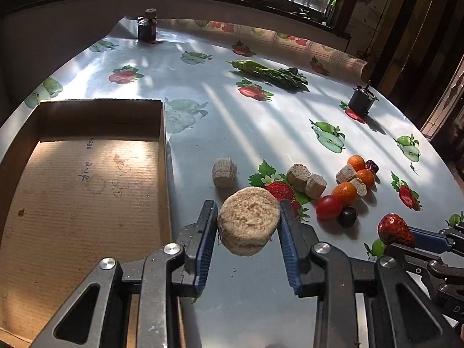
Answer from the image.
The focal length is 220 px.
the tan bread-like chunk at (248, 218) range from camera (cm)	10.4
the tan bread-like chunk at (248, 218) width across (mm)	36
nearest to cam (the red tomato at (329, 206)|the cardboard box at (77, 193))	cardboard box
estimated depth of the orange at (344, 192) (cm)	25.0
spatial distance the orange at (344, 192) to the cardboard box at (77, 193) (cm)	30.8
